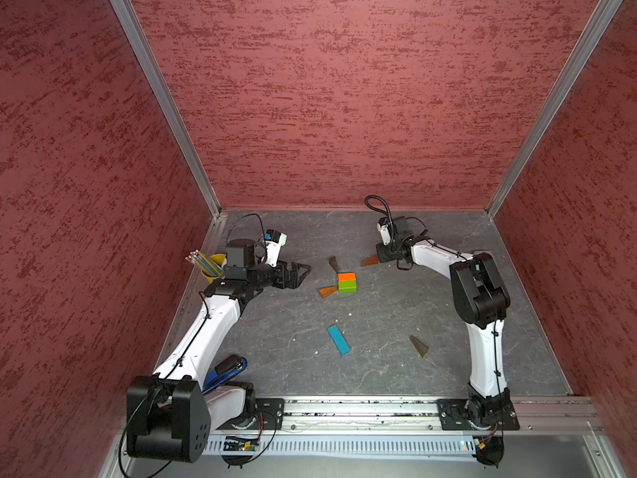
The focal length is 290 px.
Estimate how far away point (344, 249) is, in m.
1.109
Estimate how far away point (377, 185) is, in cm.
115.7
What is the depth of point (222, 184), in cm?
117.2
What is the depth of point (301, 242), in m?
1.122
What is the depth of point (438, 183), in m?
1.162
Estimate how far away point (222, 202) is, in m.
1.251
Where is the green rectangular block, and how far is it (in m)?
(343, 286), 0.968 m
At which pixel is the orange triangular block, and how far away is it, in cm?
(325, 292), 96.0 cm
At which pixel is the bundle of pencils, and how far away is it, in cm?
(207, 263), 89.1 cm
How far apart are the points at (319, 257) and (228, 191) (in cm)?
47.8
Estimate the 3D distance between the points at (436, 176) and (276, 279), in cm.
74.6
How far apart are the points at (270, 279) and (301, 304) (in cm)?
27.7
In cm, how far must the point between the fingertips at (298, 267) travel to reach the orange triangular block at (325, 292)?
18.0
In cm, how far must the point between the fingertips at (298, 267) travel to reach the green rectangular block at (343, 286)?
21.0
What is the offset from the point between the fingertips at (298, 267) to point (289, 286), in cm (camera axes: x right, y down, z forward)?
-1.0, 3.9, -8.7
